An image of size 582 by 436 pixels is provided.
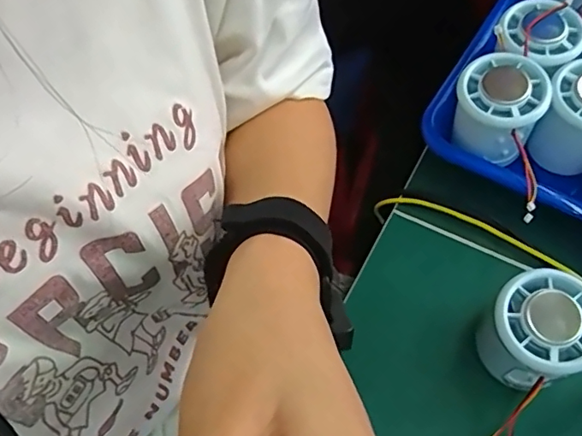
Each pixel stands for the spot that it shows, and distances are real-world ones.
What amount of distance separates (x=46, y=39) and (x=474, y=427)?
28.3cm

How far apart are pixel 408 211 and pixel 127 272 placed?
0.199 metres

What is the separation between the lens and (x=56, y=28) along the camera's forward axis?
19.3 centimetres

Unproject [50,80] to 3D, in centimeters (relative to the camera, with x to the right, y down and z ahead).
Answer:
(-8.3, -4.6, 19.5)

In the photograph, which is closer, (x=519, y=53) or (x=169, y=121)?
(x=169, y=121)

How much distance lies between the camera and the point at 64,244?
21.3cm

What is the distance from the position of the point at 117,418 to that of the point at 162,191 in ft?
0.447

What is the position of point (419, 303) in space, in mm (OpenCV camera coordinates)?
(89, 60, 354)

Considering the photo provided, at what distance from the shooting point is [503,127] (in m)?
0.325

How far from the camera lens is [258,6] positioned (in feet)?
0.886

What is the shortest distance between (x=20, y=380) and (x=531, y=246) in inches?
11.70

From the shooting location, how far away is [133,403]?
0.967 feet

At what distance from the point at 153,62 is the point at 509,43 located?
0.240 m

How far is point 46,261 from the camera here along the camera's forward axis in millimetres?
211

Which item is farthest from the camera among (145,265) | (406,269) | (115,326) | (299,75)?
(406,269)

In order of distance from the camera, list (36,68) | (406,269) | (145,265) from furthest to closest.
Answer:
(406,269), (145,265), (36,68)

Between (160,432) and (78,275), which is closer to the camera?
(78,275)

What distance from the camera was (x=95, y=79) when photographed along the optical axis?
0.208 metres

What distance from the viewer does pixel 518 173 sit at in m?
0.332

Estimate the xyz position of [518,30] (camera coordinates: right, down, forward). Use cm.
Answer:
(15.0, -12.2, 35.2)

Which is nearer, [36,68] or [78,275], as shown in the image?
[36,68]

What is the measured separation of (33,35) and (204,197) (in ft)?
0.316

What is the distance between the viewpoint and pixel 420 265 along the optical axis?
1.176 ft
